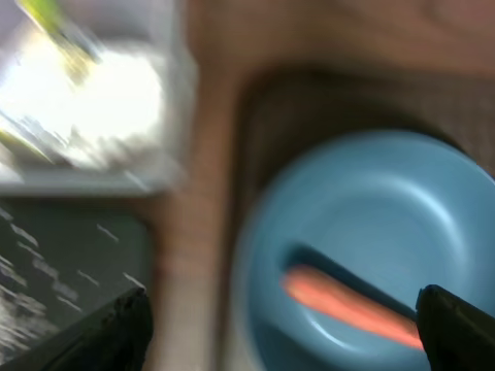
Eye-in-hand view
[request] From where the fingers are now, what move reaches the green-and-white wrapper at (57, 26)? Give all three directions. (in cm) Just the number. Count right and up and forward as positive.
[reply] [-13.4, 7.1, 15.1]
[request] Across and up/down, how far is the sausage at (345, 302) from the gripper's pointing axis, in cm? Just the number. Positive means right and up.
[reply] [4.9, -11.5]
